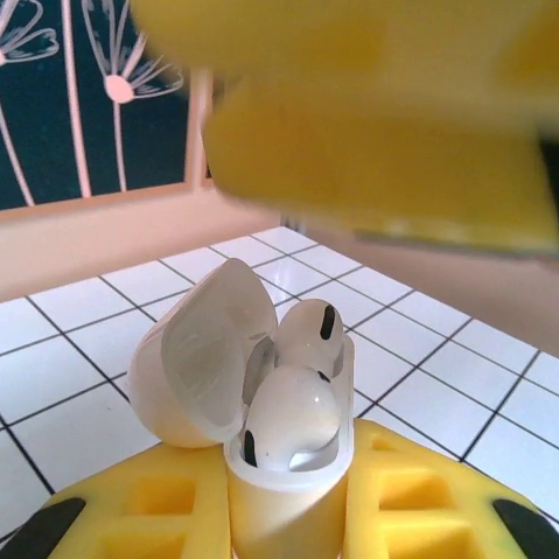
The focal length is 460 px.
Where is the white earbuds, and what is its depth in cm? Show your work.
Position in the image: (293, 420)
Edges: (279, 471), (308, 368)
Size in the image = √((308 − 279)² + (471 − 368)²) = 107 px
Actual size ≈ 1.6 cm
Distance = focal length × actual size / size in the image = 460 × 1.6 / 107 = 6.9 cm
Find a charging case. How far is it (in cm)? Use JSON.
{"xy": [195, 362], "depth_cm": 7.3}
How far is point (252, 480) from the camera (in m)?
0.067
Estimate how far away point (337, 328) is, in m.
0.092
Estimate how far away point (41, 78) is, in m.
0.504
